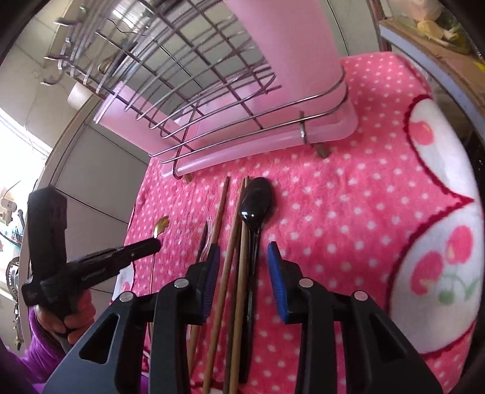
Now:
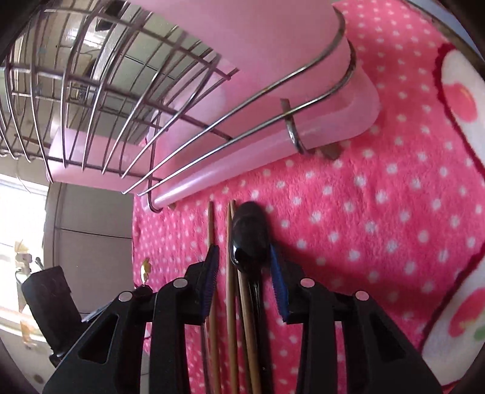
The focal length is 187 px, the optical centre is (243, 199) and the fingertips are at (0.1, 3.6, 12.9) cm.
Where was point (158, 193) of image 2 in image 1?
[182, 163]
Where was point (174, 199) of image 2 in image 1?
[197, 169]
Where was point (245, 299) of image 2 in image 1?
[244, 252]
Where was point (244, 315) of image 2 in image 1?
[240, 269]
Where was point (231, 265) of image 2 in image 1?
[237, 220]
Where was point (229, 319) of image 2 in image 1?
[225, 269]
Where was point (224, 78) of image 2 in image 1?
[264, 91]
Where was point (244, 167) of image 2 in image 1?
[262, 149]
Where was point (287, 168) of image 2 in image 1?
[292, 159]
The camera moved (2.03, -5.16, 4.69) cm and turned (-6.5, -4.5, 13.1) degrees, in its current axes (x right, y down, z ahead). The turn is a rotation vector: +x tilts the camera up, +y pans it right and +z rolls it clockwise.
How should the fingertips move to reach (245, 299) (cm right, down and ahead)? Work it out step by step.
In image 1: (244, 252)
Lens distortion: too large to triangulate
Depth by eye ≈ 12.2 cm
Right of the camera ≈ 0.1 cm
Down from the camera ≈ 7.2 cm
Offset = (right, down, depth) - fingertips = (0.1, 7.2, 12.2) - (0.1, 3.6, 12.9) = (0.0, 3.6, -0.7) cm
Is that point where the fingertips would close? no
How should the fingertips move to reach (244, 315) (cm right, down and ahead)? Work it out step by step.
In image 1: (240, 269)
Lens distortion: too large to triangulate
Depth by eye ≈ 11.9 cm
Right of the camera ≈ 0.1 cm
Down from the camera ≈ 8.5 cm
Offset = (right, down, depth) - fingertips = (0.1, 8.5, 11.9) - (0.1, 3.6, 12.9) = (0.0, 4.9, -1.0) cm
Is that point where the fingertips would close? no
